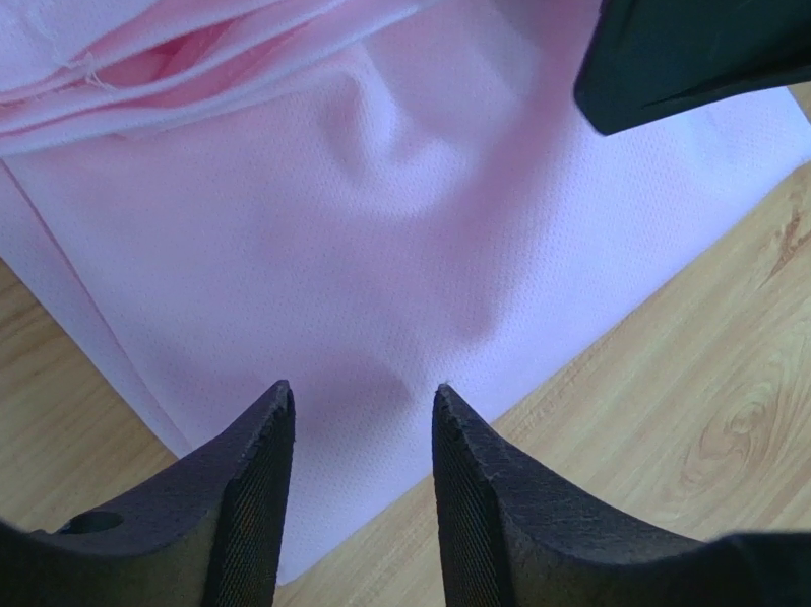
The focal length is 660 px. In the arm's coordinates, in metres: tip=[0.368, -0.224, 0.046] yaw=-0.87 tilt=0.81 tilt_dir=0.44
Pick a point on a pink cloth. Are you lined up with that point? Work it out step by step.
Pink cloth: pixel (258, 142)
Spot straight below the gripper: (349, 393)
Error right in the picture ≈ -0.021 m
Error up in the picture ≈ 0.061 m
Picture right, in the arm's axes = (cos(yaw), sin(yaw)) = (cos(-0.87), sin(-0.87)) = (0.645, -0.764)
Picture up, in the arm's axes = (-sin(yaw), cos(yaw)) = (0.764, 0.645)
Move = error right * picture right + error up * picture up = -0.021 * (0.645, -0.764) + 0.061 * (0.764, 0.645) = (0.033, 0.055) m
Target = tip + move = (0.368, -0.224) + (0.033, 0.055) = (0.401, -0.169) m
Distance to move = sqrt(0.033^2 + 0.055^2) = 0.064 m
Lined up (within 0.02 m)? 0.064 >= 0.02, so no
